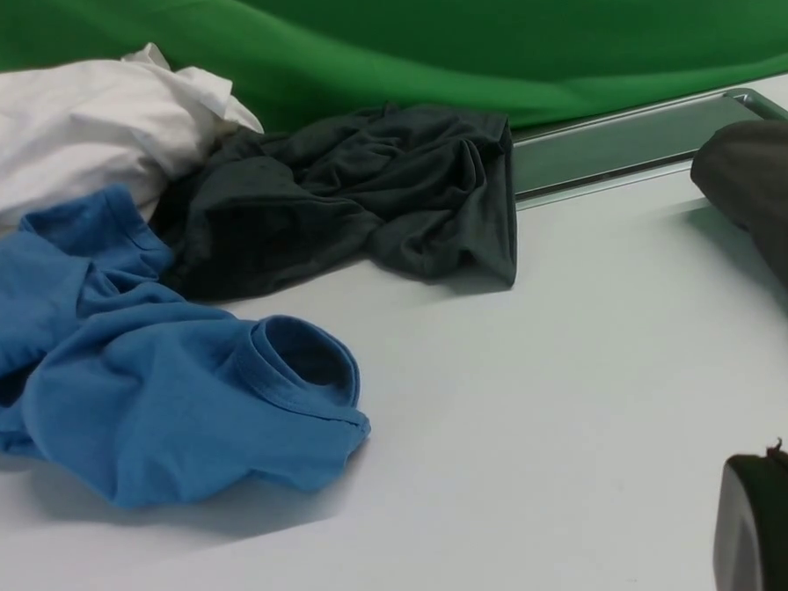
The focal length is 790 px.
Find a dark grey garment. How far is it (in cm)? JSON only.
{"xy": [342, 202], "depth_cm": 50.7}
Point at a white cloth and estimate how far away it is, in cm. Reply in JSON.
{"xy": [45, 135], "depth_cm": 47.1}
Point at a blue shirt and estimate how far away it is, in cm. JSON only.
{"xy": [140, 373], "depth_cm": 36.3}
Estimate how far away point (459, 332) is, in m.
0.435
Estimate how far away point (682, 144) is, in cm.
58.3
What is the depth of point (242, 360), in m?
0.369
